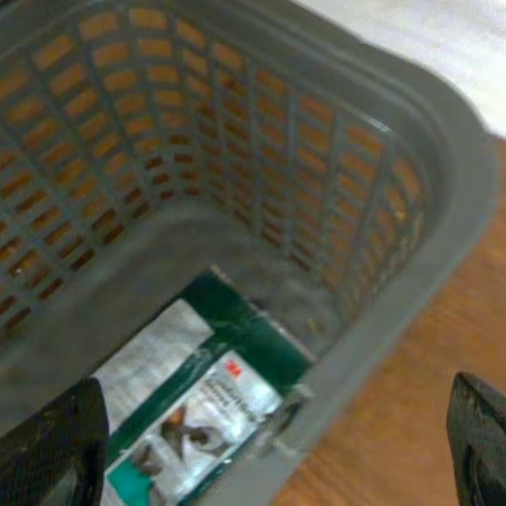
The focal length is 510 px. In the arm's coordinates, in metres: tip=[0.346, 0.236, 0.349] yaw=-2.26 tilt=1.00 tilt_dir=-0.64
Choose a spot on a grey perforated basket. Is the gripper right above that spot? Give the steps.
Grey perforated basket: pixel (128, 130)
Going straight down, the gripper lands at: (292, 458)
Offset right in the image ≈ -0.138 m
Offset up in the image ≈ 0.259 m
Image right, in the arm's axes = (cos(yaw), sin(yaw)) = (cos(-2.26), sin(-2.26)) = (-0.636, -0.772)
Image up, in the arm's axes = (-sin(yaw), cos(yaw)) = (0.772, -0.636)
Move = offset right * image right + offset up * image up = -0.138 * (-0.636, -0.772) + 0.259 * (0.772, -0.636) = (0.288, -0.058) m
Target = tip + move = (0.346, 0.236) + (0.288, -0.058) = (0.634, 0.178) m
Length of the move = sqrt(0.288^2 + (-0.058)^2) = 0.294 m
Lined up (within 0.02 m)? 0.294 >= 0.02, so no
